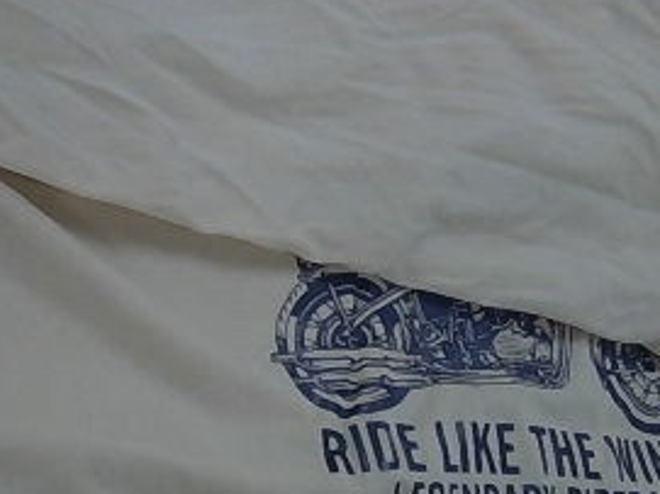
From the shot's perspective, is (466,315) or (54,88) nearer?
(54,88)

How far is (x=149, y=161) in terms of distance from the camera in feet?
1.16

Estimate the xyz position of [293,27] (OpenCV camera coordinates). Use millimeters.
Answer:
(-13, -74, 396)

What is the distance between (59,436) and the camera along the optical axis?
12.30 inches

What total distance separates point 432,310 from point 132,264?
0.11 metres

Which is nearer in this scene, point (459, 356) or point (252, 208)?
point (252, 208)

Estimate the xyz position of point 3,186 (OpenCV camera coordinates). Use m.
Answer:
(-0.096, -0.019, 0.329)

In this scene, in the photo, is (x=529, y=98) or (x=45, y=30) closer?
(x=45, y=30)

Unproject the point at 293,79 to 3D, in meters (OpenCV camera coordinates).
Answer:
(-0.013, -0.056, 0.390)

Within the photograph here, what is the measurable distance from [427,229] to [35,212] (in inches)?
5.38

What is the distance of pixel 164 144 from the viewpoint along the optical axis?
0.36 m

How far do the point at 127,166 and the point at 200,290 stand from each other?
0.146ft

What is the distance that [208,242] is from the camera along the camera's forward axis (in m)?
0.36

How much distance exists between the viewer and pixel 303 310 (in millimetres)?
366

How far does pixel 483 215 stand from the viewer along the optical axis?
410mm

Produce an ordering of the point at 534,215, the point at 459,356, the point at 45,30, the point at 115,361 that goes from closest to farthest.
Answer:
the point at 115,361, the point at 45,30, the point at 459,356, the point at 534,215

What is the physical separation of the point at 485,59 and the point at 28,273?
195 mm

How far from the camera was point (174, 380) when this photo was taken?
335 mm

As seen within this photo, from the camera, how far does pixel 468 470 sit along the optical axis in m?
0.37

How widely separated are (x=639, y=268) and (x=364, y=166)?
11.7cm

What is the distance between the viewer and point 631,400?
0.42 meters

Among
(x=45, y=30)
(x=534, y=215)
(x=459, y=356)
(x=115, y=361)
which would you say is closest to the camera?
(x=115, y=361)

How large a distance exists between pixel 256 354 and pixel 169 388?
0.03 metres
